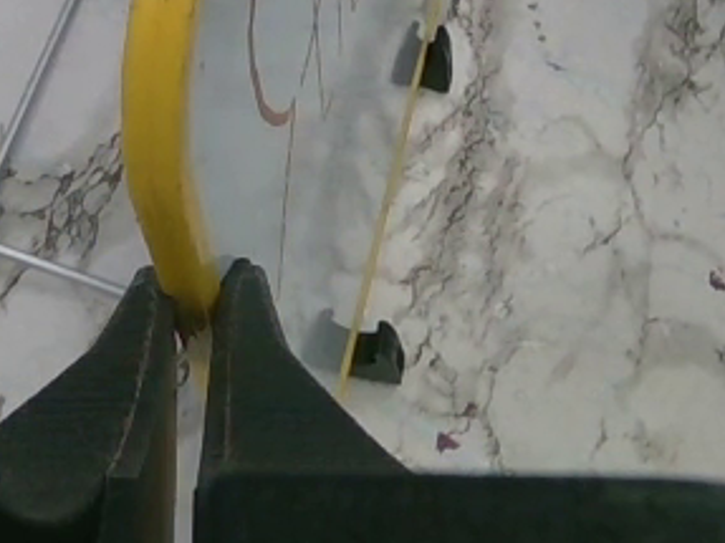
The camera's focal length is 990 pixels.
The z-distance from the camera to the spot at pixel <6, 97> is 15 in.
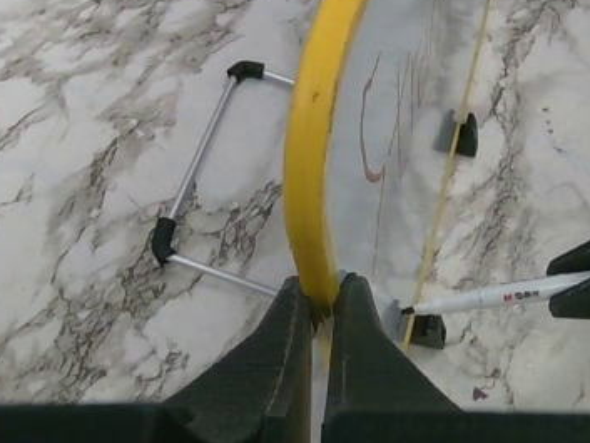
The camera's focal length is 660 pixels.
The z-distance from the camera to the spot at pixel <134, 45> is 17 in.
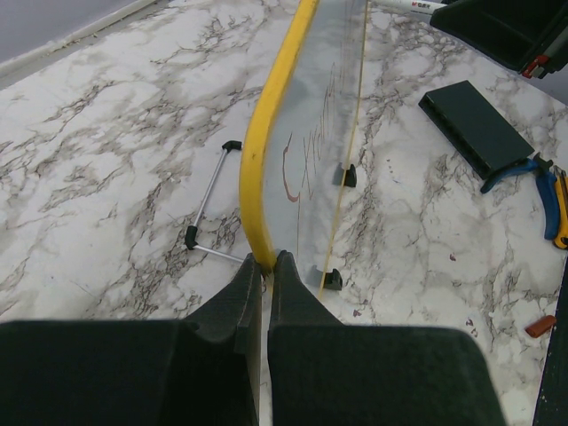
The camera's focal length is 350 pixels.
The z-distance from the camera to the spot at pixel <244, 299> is 4 in.
